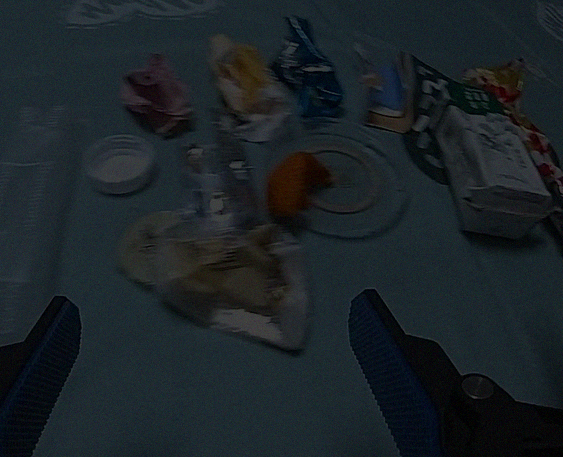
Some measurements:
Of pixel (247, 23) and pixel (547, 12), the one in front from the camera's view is pixel (247, 23).
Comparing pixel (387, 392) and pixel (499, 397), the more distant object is pixel (387, 392).
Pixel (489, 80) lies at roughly 0.343 m from the camera.
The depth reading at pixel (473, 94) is 0.283 m.
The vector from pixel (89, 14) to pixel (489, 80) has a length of 0.372 m.
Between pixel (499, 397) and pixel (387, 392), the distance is 0.028 m.
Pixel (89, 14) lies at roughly 0.373 m from the camera.
